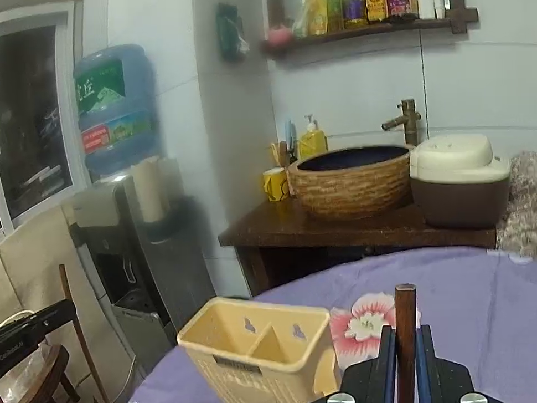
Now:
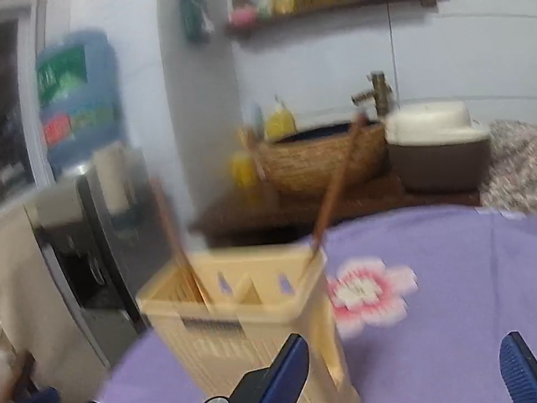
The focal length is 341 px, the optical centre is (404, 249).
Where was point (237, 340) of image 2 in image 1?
[256, 377]
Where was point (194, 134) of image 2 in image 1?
[228, 150]
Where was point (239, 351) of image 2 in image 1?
[257, 383]
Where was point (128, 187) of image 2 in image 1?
[163, 198]
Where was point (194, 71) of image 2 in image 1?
[230, 88]
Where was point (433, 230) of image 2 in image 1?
[443, 270]
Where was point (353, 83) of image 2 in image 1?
[384, 107]
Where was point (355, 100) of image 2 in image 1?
[384, 126]
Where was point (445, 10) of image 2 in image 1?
[476, 38]
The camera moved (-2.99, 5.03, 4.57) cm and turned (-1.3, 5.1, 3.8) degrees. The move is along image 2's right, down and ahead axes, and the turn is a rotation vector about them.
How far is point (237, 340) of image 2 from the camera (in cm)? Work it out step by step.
Match in image 1: (256, 377)
Lens distortion: too large to triangulate
Depth: about 19.0 cm
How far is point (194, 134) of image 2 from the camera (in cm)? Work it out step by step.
Match in image 1: (228, 150)
Lens distortion: too large to triangulate
Depth: about 83.8 cm
